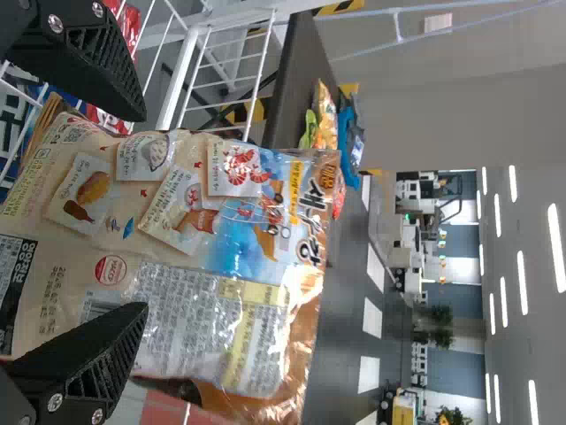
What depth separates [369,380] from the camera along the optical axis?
18.000ft

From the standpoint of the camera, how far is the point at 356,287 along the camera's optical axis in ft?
16.382

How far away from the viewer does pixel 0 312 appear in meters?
0.173

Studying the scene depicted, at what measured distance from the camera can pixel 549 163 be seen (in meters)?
1.923

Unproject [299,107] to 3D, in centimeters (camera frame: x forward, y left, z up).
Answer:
(112.2, -4.0, 33.2)

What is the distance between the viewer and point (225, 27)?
363 millimetres

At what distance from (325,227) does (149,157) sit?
0.109 m

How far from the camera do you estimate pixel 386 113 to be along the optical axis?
5.713 ft

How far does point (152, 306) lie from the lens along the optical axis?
0.176 metres

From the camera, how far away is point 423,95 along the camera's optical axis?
159.2 centimetres

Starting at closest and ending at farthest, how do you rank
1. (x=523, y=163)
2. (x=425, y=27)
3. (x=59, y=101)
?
(x=59, y=101), (x=425, y=27), (x=523, y=163)

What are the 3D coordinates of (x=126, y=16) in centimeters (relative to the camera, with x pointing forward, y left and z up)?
(30.3, 14.0, 17.1)

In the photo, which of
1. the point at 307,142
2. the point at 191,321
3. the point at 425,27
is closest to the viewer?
the point at 191,321

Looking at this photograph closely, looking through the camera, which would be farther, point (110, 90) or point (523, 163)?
point (523, 163)

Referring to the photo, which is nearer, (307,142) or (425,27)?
(307,142)

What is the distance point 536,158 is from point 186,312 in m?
2.254

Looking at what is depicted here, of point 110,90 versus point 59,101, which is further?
point 59,101

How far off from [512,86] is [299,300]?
1683 mm

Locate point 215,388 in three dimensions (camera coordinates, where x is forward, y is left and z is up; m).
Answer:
(0.184, 0.038, -0.095)

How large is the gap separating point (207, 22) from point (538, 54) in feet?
5.055

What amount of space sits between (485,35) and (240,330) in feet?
5.786

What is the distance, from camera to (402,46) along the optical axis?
1613mm

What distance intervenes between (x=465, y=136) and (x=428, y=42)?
54.0cm
